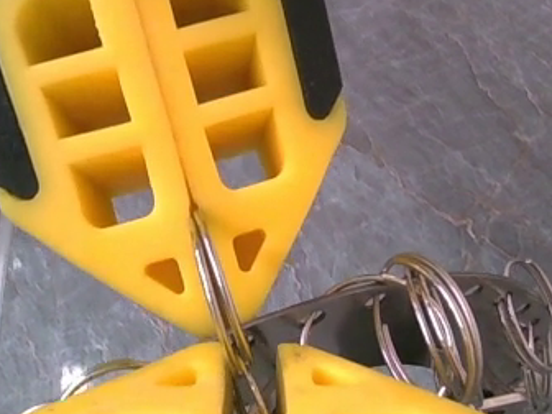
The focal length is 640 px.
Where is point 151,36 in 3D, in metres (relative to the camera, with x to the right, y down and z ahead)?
(-0.017, -0.024, 0.087)

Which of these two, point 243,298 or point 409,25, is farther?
point 409,25

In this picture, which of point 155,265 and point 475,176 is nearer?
point 155,265

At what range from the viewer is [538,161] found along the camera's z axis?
0.344m

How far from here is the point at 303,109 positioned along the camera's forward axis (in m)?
0.095

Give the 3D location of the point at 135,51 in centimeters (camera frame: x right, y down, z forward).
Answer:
(-1.9, -2.1, 8.7)

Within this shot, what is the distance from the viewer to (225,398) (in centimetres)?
7.9

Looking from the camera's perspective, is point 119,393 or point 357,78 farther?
point 357,78

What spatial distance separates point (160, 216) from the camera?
0.306 feet

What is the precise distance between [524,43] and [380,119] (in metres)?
0.110

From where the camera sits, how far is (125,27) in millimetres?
86

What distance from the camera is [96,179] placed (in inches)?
3.84

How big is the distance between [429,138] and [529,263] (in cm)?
9.1

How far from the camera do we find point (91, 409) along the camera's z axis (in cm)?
7.3

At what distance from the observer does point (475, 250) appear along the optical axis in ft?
1.048

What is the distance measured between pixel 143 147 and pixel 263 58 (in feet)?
0.070

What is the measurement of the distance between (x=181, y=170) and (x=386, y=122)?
0.296m
